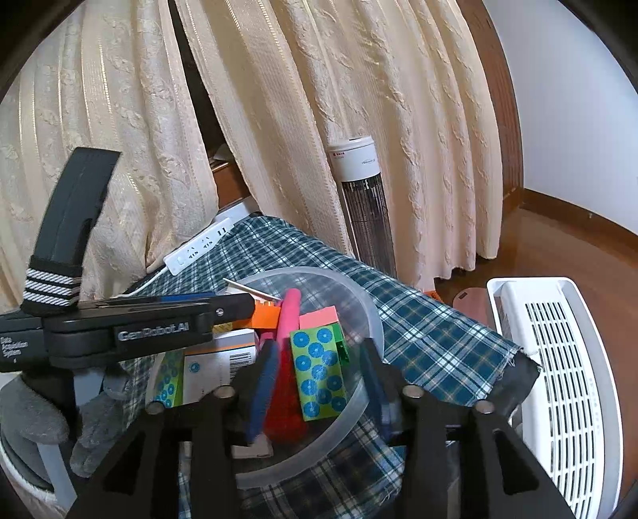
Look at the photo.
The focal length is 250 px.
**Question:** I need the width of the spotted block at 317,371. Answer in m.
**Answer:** roughly 0.029 meters

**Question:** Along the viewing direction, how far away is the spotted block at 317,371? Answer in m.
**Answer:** The camera is 0.146 meters from the spotted block at 317,371.

